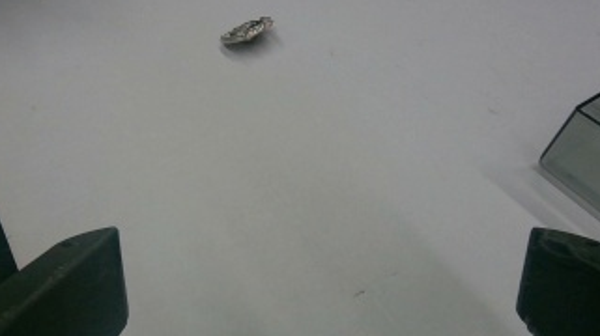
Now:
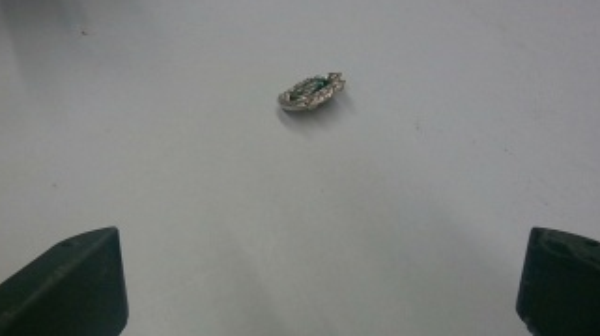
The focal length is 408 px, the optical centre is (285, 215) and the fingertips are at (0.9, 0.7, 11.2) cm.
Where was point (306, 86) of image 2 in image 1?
[242, 26]
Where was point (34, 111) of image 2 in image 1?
[9, 57]
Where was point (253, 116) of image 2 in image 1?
[200, 52]
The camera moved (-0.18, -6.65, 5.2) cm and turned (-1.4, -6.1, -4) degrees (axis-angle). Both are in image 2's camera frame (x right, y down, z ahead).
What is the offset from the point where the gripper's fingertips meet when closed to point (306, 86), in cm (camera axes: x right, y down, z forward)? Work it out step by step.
In image 1: (242, 26)
Lens distortion: small
Corrected for the turn = (242, 26) rotated by (1.4, 6.1, 4) degrees = (299, 13)
Parallax in y = 13 − 86 = -73 px
Pixels from centre = 13 − 215 = -202 px
Depth = (focal length × move down − pixels from centre × move ahead) / parallax = (408 × (-6.65) − (-202) × 5.2) / (-73) = (-2713.2 − (-1050.4)) / (-73) = -1662.8 / (-73) = 22.8 cm
Right of the camera = (x − centre x) × depth / focal length = (306 − 285) × 22.8 / 408 = 1.2 cm
Down from the camera = (y − centre y) × depth / focal length = (86 − 215) × 22.8 / 408 = -7.2 cm
From the fingertips = (right, down, depth) − fingertips = (1.2, -7.2, 22.8) − (0.9, 0.7, 11.2) = (0.3, -7.9, 11.6) cm
Between the fingers? no
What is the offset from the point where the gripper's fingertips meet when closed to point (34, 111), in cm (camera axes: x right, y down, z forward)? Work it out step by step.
In image 1: (9, 57)
Lens distortion: small
Corrected for the turn = (9, 57) rotated by (1.4, 6.1, 4) degrees = (77, 39)
Parallax in y = 39 − 111 = -72 px
Pixels from centre = 39 − 215 = -176 px
Depth = (focal length × move down − pixels from centre × move ahead) / parallax = (408 × (-6.65) − (-176) × 5.2) / (-72) = (-2713.2 − (-915.2)) / (-72) = -1798 / (-72) = 25.0 cm
Right of the camera ≈ -15.5 cm
Down from the camera ≈ -6.5 cm
From the fingertips = (right, down, depth) − fingertips = (-15.5, -6.5, 25.0) − (0.9, 0.7, 11.2) = (-16.4, -7.2, 13.8) cm
Between the fingers? no
